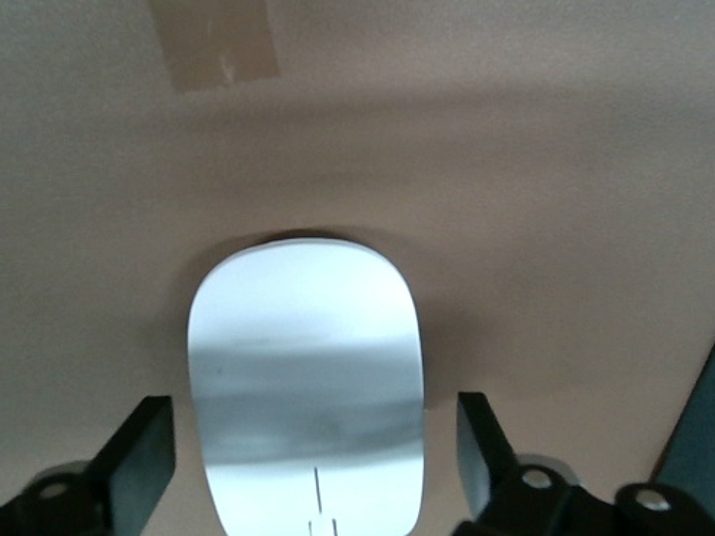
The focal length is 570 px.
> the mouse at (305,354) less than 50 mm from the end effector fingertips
yep
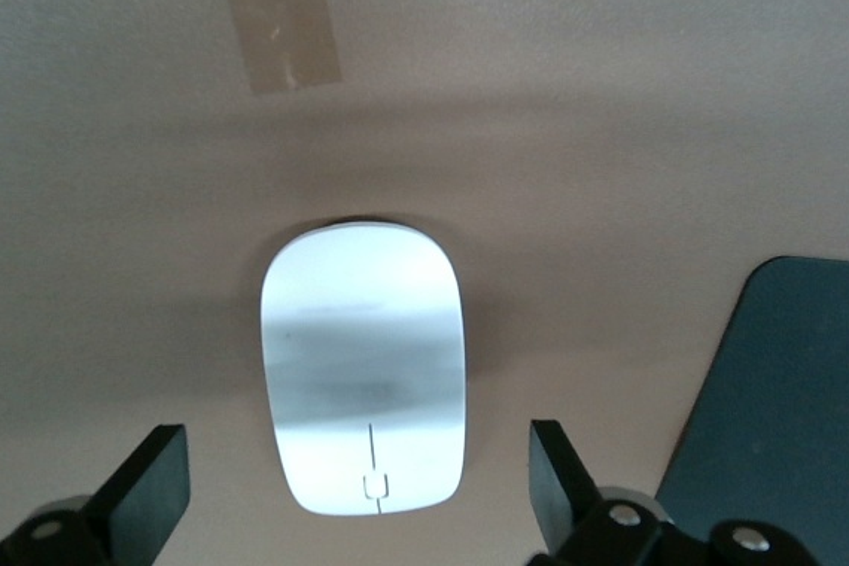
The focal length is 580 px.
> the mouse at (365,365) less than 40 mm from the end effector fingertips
yep
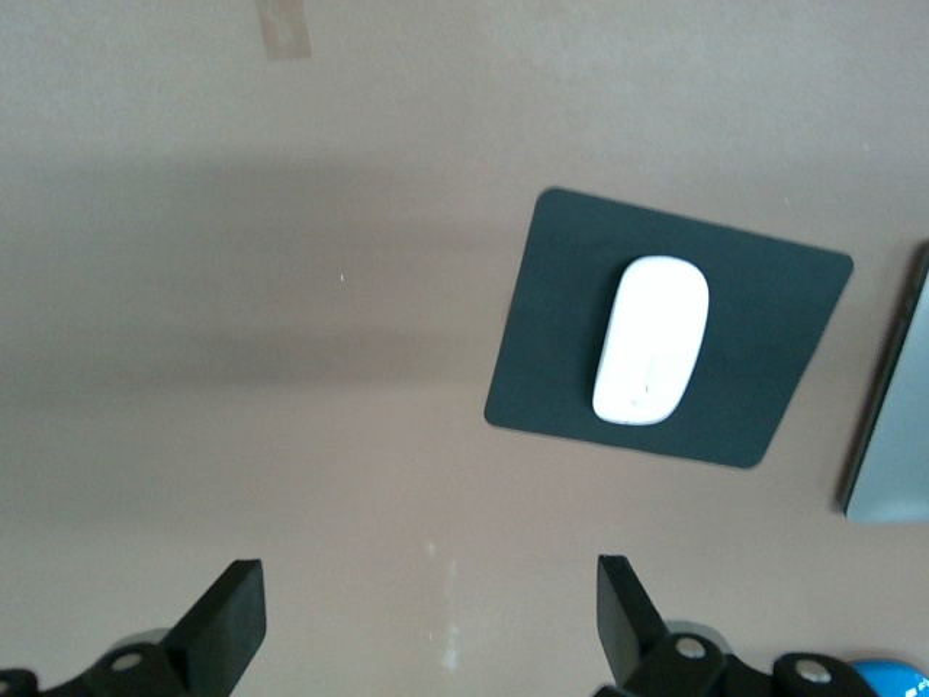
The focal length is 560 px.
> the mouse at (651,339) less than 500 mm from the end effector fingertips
yep
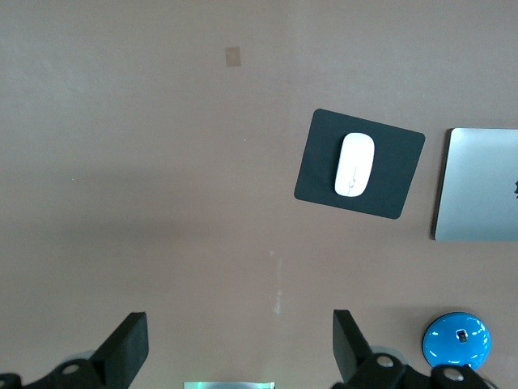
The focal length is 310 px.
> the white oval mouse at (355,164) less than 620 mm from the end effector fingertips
yep
